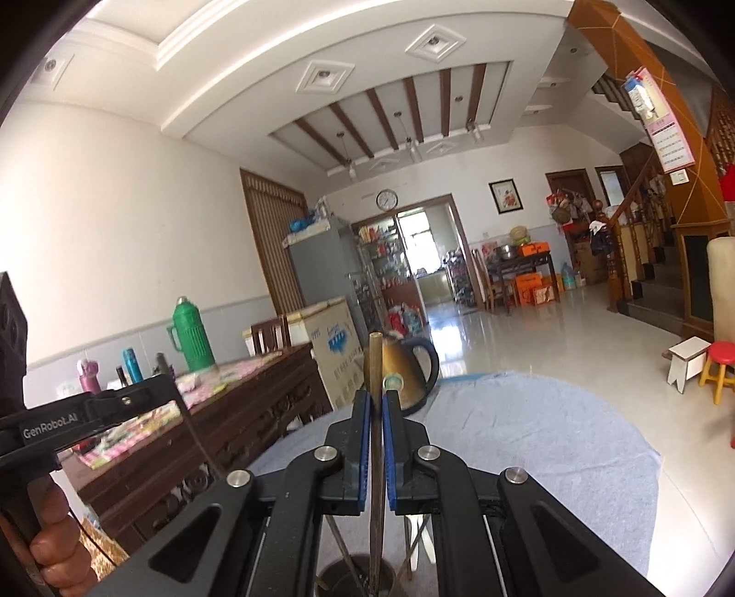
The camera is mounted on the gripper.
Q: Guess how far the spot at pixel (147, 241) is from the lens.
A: Approximately 4.2 ft
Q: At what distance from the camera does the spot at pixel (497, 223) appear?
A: Approximately 12.9 ft
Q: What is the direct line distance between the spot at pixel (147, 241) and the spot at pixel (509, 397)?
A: Approximately 6.5 ft
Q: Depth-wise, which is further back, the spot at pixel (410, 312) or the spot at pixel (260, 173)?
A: The spot at pixel (410, 312)
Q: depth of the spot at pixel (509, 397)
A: Approximately 2.0 ft
